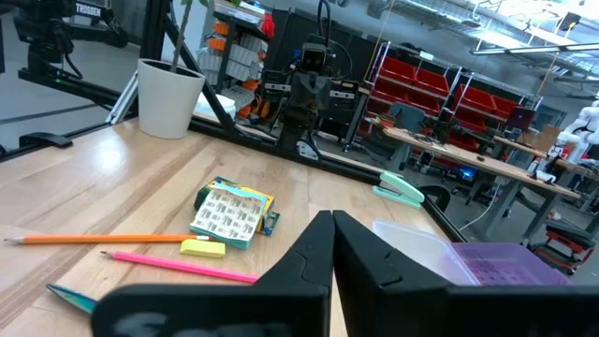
Prompt: For alignment with the orange pencil, how should the TCP move across and up or down in its own frame? Reply in plain English.
Response: For the TCP to aim directly at the orange pencil, the required in-plane correction is 26.5 cm to the left and 10.6 cm down.

Prompt: What lateral correction lines the TCP up with the pink pen? Reply in plain English.
Response: Laterally, the pink pen lies away from the gripper tips by 14.2 cm to the left.

Prompt: Tool tip moves 10 cm along its heading. Still short of the pink pen afterwards?
Response: Yes

